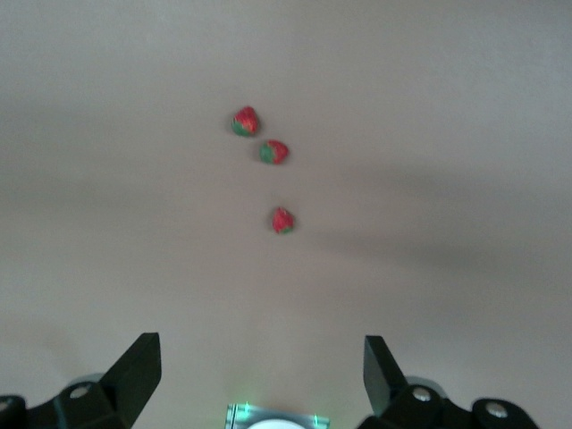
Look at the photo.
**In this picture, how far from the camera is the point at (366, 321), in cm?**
56.2 centimetres

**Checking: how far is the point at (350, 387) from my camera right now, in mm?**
619 millimetres

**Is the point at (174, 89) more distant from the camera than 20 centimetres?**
Yes

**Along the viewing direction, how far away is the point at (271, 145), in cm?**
44.0 centimetres

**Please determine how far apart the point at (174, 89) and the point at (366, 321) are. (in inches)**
17.6 inches

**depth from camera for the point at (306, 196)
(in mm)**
487 millimetres

